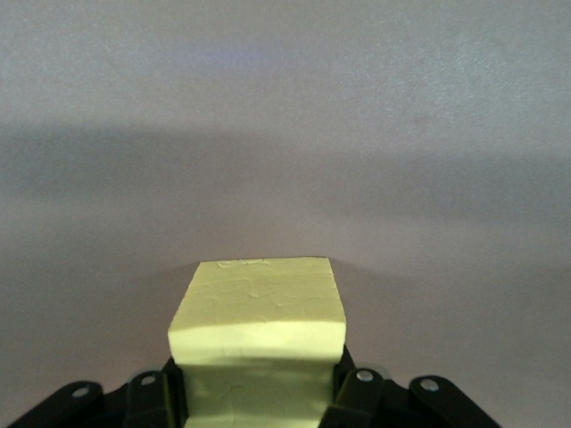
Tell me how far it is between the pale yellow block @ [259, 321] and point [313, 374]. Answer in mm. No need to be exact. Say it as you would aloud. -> Twenty-nine millimetres.
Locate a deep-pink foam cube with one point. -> Deep-pink foam cube not found.
